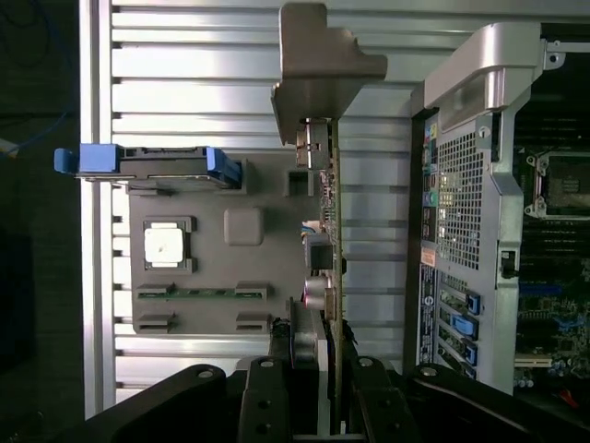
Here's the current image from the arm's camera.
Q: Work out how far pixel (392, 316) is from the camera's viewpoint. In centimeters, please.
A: roughly 42.7 cm
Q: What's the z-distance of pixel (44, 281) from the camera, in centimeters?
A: roughly 133.4 cm
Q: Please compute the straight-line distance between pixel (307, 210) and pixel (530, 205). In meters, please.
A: roughly 0.249 m
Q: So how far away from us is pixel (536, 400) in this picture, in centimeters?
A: roughly 39.6 cm
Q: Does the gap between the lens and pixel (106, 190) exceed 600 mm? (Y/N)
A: N
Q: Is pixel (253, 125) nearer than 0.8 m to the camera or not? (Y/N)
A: Y
